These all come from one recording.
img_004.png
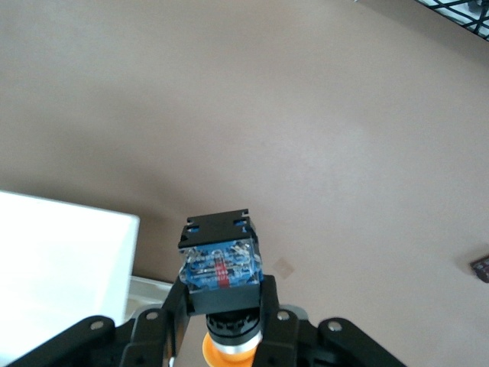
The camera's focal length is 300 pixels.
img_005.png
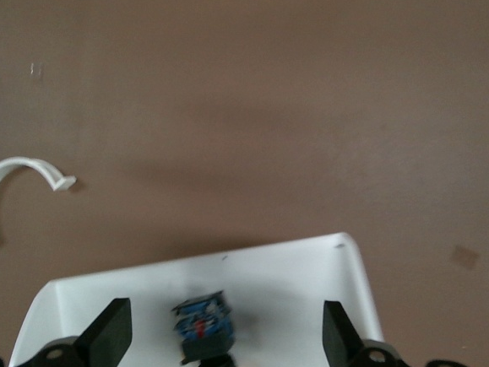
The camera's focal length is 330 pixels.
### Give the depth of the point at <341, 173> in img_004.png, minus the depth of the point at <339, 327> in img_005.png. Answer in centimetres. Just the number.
33.8

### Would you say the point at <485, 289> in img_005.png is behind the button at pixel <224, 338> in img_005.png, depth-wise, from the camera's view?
yes

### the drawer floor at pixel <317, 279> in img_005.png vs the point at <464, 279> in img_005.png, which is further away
point at <464, 279> in img_005.png

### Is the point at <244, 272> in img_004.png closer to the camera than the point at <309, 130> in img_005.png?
yes

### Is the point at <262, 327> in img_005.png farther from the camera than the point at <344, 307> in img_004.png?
no

